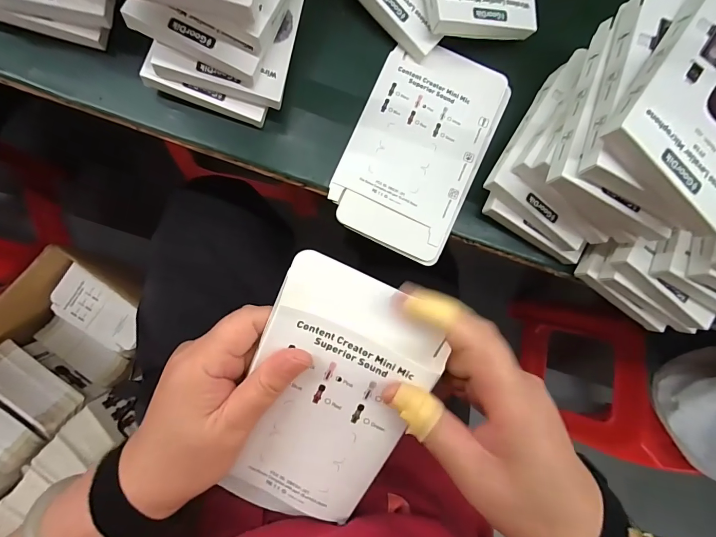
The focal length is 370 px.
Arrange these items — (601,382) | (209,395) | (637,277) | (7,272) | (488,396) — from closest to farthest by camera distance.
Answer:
(488,396) → (209,395) → (637,277) → (7,272) → (601,382)

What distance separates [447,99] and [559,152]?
4.92 inches

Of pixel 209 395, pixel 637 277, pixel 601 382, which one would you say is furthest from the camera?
pixel 601 382

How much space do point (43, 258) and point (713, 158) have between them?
989mm

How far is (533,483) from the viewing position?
17.7cm

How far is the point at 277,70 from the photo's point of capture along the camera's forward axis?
0.310 m

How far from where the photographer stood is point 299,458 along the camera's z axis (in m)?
0.243

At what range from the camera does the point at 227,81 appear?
11.98 inches

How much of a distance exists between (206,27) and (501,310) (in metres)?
0.974

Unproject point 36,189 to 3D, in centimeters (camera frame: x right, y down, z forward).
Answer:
(-74.9, -18.4, 86.2)

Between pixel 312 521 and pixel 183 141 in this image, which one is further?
pixel 183 141

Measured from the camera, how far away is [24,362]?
2.587 feet

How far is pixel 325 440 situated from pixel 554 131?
291 millimetres

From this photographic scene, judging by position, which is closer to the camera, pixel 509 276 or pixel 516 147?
pixel 516 147

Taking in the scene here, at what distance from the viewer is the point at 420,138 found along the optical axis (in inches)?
13.66

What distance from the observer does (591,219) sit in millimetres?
311

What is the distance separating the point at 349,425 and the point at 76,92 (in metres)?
0.367

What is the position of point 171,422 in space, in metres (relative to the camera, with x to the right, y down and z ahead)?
(-0.105, 0.086, 0.207)

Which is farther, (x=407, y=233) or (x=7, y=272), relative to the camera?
(x=7, y=272)

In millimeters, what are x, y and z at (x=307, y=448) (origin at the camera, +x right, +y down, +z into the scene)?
(-32, 117, 240)

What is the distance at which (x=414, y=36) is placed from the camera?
334mm

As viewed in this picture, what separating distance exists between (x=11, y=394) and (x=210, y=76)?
0.863m

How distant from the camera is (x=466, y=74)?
0.356 m
